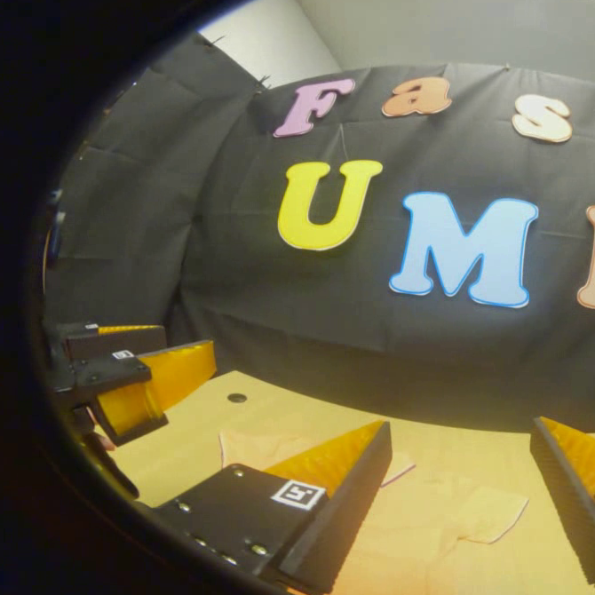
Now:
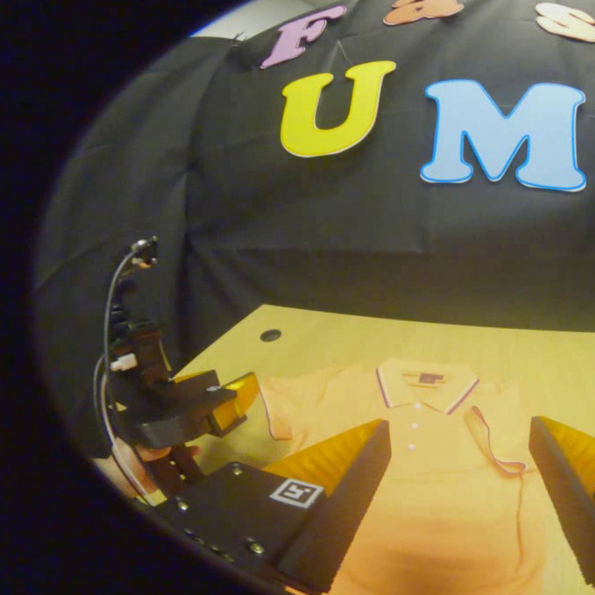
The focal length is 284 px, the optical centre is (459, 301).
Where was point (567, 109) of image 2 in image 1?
[520, 227]
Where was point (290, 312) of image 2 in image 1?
[258, 383]
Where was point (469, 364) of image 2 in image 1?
[409, 454]
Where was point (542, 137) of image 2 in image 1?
[494, 255]
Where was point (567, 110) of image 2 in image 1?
[520, 228]
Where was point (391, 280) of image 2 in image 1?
[351, 372]
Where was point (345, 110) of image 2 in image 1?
[334, 208]
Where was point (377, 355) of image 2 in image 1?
[327, 434]
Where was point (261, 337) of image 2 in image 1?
[228, 397]
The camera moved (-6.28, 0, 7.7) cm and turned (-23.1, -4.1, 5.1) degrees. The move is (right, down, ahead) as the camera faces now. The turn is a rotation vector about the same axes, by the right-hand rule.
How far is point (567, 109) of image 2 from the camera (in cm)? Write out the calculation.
Match in image 1: (520, 227)
Lens distortion: too large to triangulate
Depth by eye ≈ 44.3 cm
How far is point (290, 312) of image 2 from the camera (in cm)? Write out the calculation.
Match in image 1: (258, 383)
Lens distortion: too large to triangulate
Depth by eye ≈ 65.6 cm
